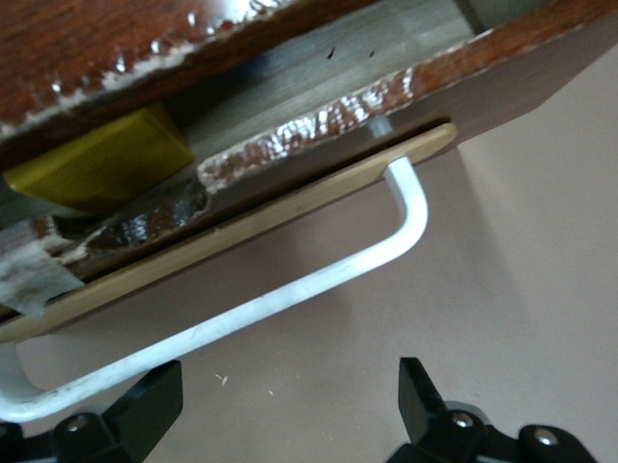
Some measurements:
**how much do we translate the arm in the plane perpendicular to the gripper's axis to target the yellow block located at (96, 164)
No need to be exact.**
left 2 inches, up 3 inches

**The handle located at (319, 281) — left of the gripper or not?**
no

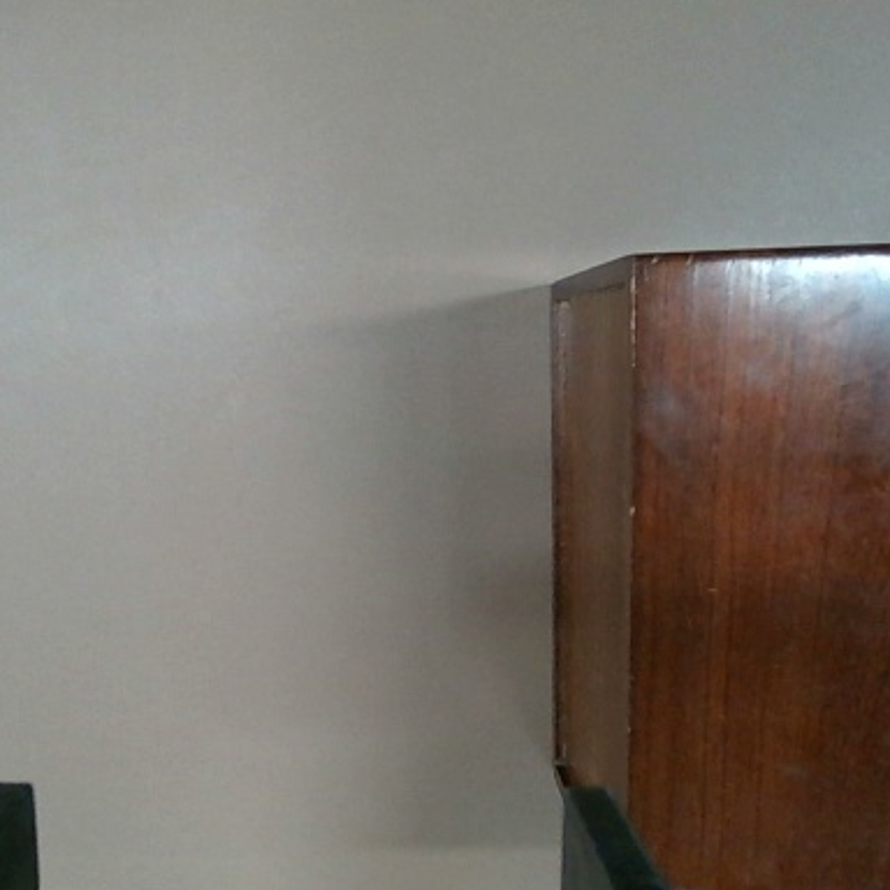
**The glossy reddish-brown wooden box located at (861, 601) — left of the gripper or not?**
no

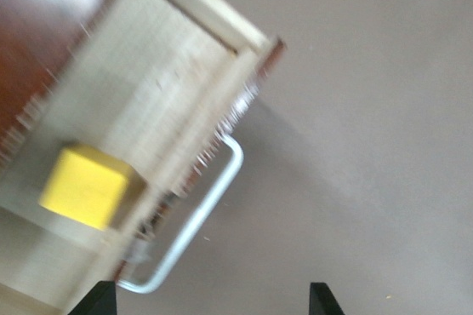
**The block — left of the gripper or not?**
yes

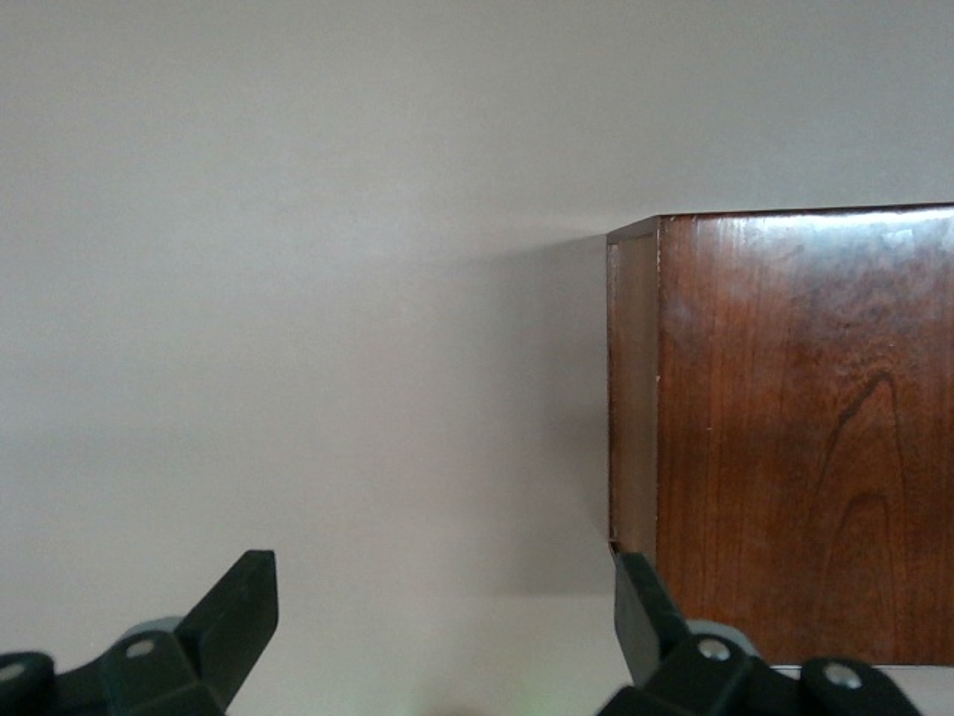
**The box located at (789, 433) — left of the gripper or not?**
no

